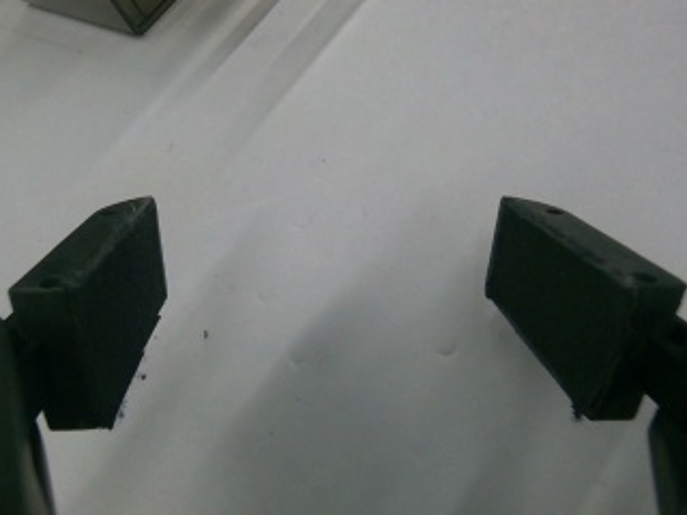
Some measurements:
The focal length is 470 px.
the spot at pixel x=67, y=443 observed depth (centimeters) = 12.4
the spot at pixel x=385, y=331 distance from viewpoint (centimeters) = 11.6
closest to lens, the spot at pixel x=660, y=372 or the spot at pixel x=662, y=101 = spot at pixel x=660, y=372
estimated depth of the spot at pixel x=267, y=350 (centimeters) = 12.2
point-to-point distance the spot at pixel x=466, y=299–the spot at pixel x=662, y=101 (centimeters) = 7.3
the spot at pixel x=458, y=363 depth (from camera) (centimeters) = 10.8
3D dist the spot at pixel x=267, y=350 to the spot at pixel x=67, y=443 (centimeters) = 6.4
